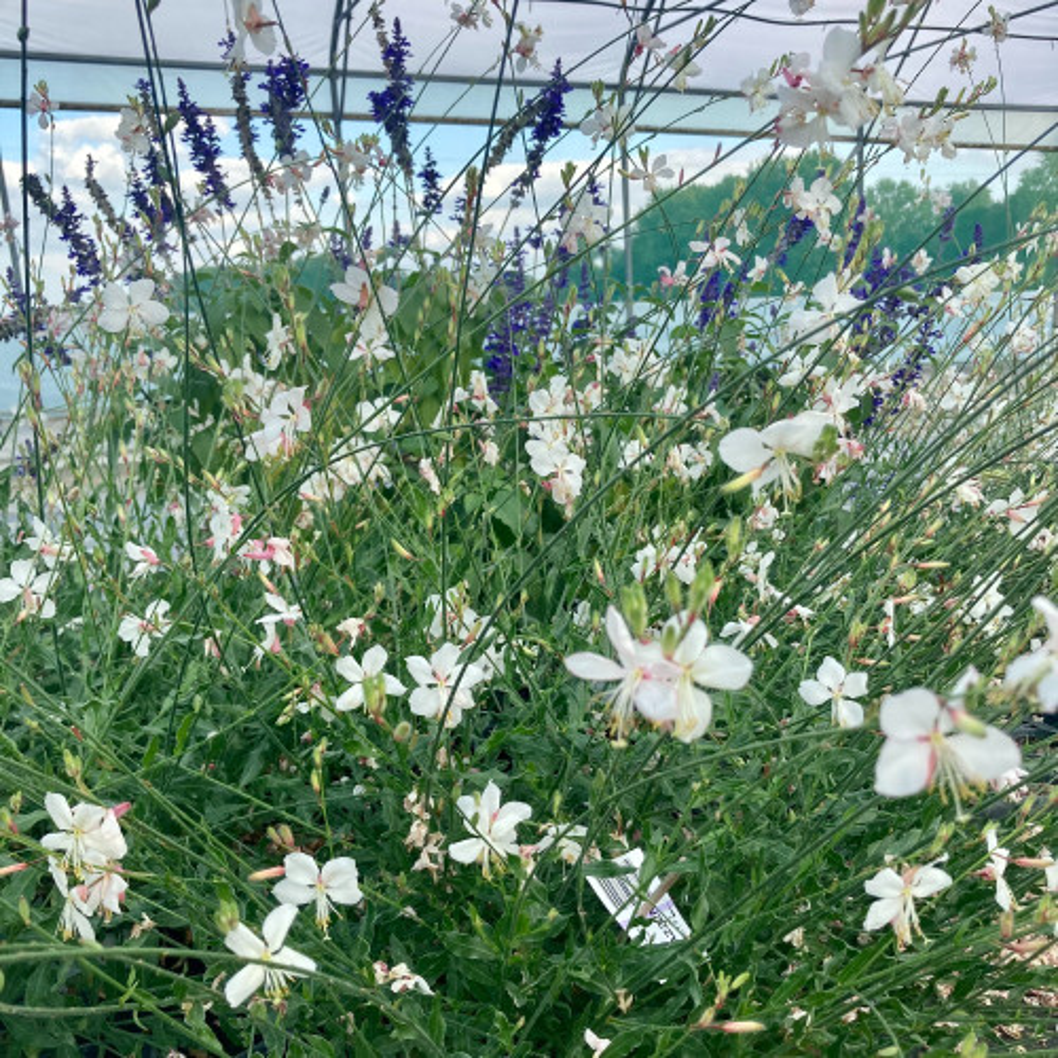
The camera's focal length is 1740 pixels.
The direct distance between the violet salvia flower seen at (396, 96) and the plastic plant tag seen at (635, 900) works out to 0.754 metres.
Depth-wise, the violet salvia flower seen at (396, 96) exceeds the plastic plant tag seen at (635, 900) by 0.479 metres.
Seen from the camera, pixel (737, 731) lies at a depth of 1.058 metres.
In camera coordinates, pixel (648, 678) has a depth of 0.692 metres.
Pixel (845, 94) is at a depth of 0.804 metres.
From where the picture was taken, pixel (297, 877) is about 0.867 metres away.
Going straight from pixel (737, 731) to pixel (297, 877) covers 0.313 metres.
